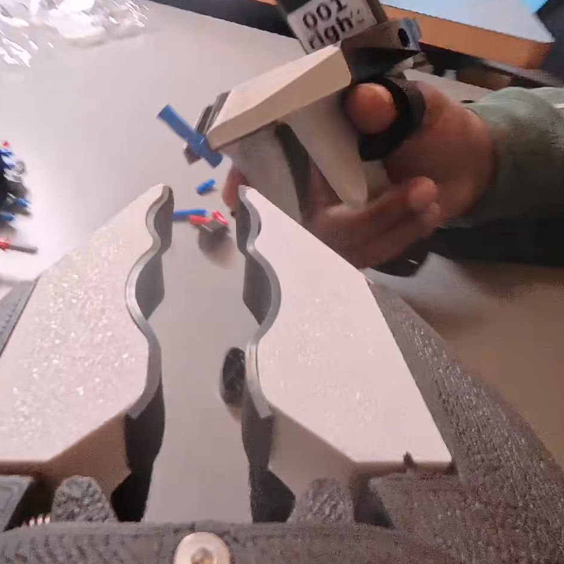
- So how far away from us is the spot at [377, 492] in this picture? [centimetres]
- That's 6.7 centimetres.
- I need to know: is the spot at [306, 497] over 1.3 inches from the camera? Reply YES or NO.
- YES
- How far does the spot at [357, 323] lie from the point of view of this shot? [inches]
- Somewhere near 3.6 inches.
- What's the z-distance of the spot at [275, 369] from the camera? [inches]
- I'd say 3.1 inches.
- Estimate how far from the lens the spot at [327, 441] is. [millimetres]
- Its depth is about 71 millimetres.
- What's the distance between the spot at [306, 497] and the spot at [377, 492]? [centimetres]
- roughly 0.9 centimetres
